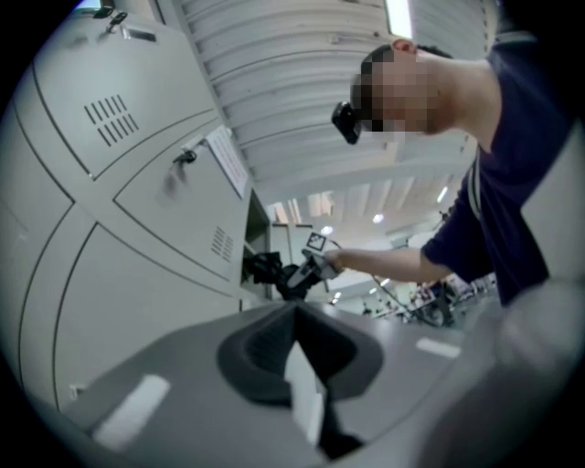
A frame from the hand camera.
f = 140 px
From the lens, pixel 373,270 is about thirty-five centimetres away.
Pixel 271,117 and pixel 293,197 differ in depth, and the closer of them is pixel 271,117.
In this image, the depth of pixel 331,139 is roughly one hundred forty-one centimetres.
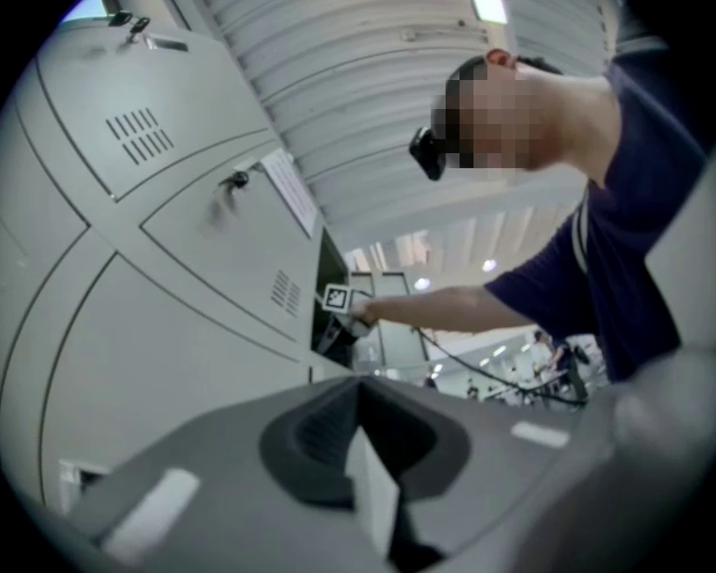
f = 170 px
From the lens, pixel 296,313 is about thirty centimetres away.
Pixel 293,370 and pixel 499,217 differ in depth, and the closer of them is pixel 293,370.
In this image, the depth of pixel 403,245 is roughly four hundred fifty-one centimetres.
